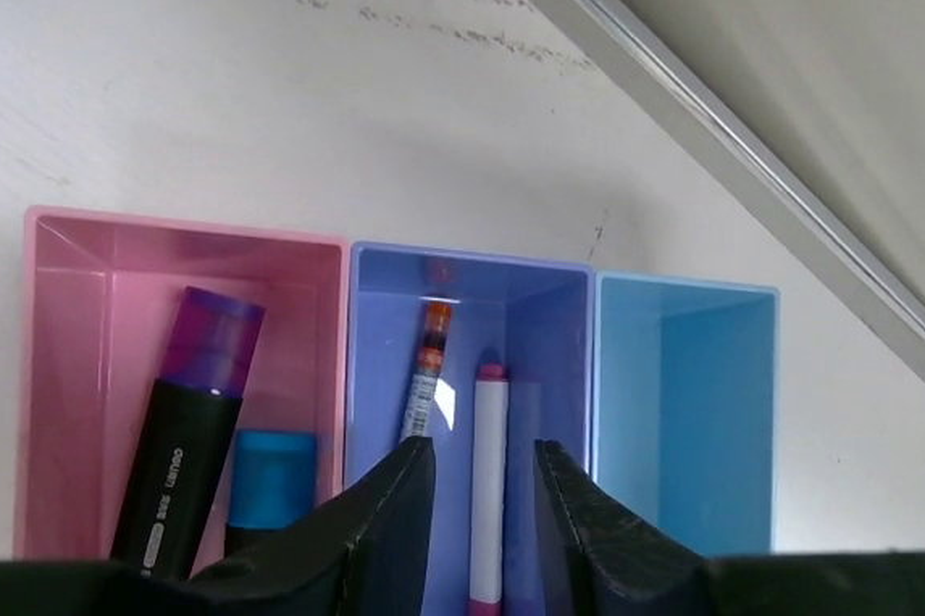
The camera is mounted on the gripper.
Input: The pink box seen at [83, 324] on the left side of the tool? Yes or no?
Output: Yes.
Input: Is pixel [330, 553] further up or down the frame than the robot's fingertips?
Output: Down.
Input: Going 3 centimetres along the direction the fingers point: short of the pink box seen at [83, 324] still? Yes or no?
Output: Yes.
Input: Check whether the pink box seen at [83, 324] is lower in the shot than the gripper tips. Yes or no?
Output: No.
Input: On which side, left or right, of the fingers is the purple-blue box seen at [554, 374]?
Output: Right.
